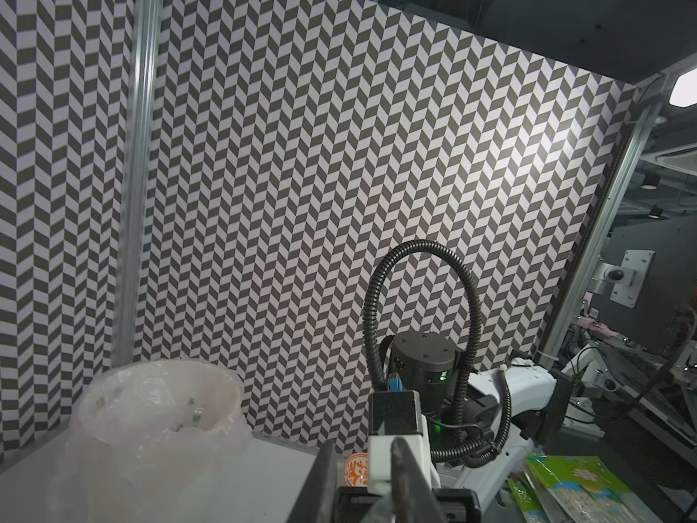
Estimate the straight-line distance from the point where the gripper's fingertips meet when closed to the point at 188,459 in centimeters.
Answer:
35.0

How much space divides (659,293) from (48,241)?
107.0 centimetres

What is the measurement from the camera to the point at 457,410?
262mm

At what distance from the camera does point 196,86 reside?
2.056 ft

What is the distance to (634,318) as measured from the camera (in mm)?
569

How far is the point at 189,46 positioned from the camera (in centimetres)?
61.6

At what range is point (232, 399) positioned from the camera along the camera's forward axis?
44.5 centimetres

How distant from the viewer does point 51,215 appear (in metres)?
0.499

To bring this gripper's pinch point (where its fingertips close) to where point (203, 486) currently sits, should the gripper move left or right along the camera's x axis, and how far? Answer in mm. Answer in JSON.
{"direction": "left", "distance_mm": 201}

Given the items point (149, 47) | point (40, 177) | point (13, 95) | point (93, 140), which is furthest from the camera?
point (149, 47)

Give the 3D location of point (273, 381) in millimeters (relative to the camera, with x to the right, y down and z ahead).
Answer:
(-190, 289, 726)

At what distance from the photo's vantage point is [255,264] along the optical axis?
26.79 inches

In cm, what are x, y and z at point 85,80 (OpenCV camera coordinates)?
(-44.2, -28.2, 51.4)

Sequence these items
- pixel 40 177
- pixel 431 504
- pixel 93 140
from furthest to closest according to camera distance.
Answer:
pixel 93 140, pixel 40 177, pixel 431 504

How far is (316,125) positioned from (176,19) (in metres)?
0.329

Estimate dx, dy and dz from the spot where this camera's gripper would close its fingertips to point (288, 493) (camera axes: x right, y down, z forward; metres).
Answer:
(-0.125, 0.386, 0.475)

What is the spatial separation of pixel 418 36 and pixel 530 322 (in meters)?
0.610

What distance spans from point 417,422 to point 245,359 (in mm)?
656

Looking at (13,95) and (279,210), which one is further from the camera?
(279,210)

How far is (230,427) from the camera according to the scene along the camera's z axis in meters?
0.376

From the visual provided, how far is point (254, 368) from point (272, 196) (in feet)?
1.308

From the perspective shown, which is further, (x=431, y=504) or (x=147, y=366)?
(x=147, y=366)

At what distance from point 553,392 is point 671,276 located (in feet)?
1.068

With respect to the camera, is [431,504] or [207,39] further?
[207,39]

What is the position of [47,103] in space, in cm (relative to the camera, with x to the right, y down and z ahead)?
(-45.9, -22.4, 46.5)

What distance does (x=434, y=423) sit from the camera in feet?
0.852

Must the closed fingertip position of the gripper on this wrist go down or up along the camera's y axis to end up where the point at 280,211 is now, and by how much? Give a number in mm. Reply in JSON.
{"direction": "up", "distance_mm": 158}
